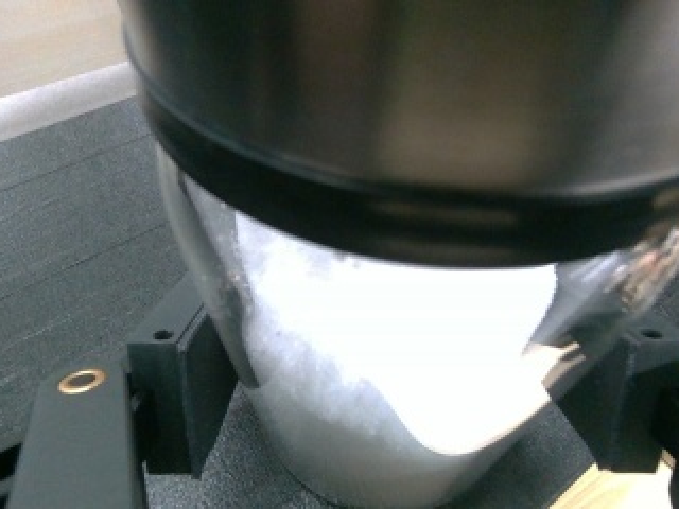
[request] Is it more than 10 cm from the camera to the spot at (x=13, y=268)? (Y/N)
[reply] Y
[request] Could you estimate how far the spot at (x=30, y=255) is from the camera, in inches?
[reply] It's roughly 8.5 in from the lens.
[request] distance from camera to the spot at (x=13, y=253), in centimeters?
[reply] Depth: 21.7 cm.
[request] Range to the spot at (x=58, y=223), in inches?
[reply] I'd estimate 9.0 in.
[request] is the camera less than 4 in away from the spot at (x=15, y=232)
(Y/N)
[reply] N
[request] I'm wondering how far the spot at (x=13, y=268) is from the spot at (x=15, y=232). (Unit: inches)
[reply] About 1.0 in, straight-line.
